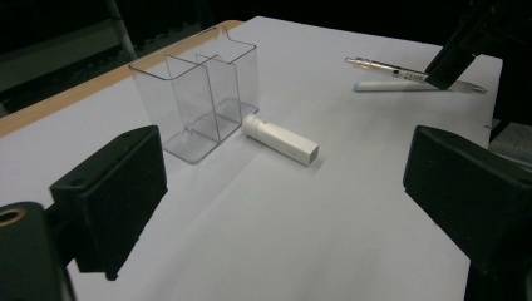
How far into the scene is the white square stick, counting from the camera?
28.9 cm

the white square stick, width
2.3 cm

